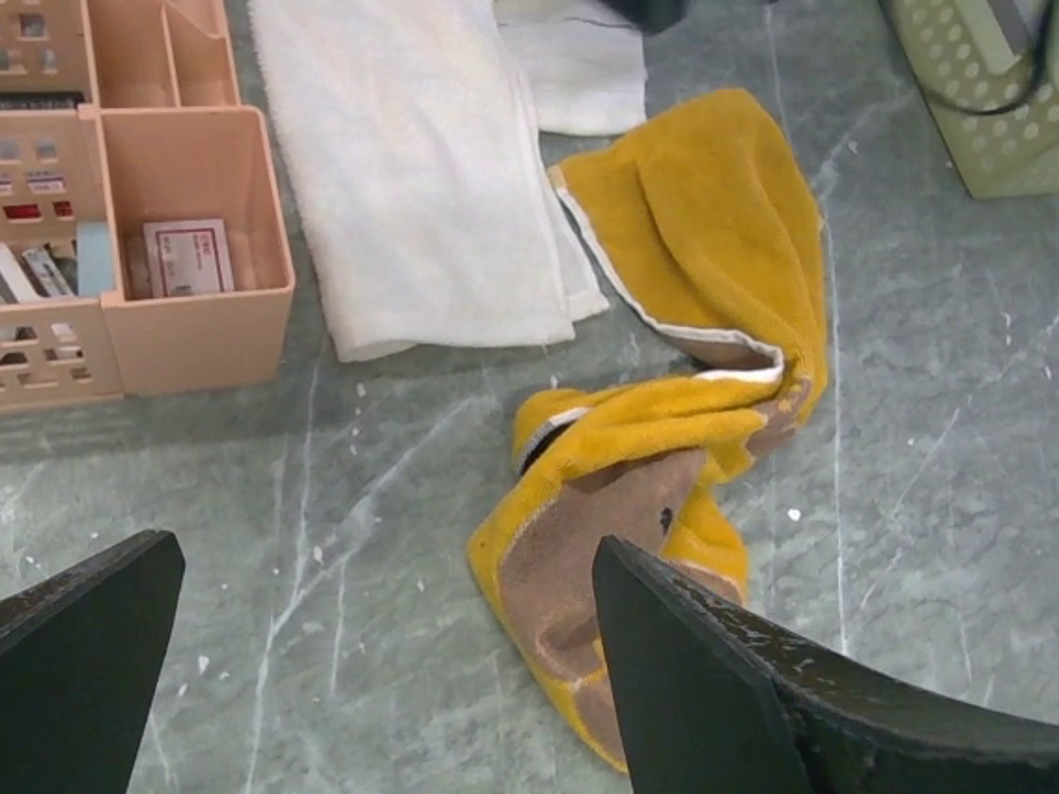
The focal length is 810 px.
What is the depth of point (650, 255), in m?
0.450
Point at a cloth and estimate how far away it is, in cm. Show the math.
Position in the image: (454, 266)
Opposite edges: (298, 200), (536, 136)
Apparent span = √((536 − 298)² + (200 − 136)²) = 246 px
True span ≈ 13.5 cm
Depth = focal length × true span ÷ apparent span = 810 × 13.5 ÷ 246 = 44.5 cm
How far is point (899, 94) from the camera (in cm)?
54.9
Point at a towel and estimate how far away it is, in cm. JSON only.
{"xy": [690, 204], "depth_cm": 44.5}
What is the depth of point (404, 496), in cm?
38.0
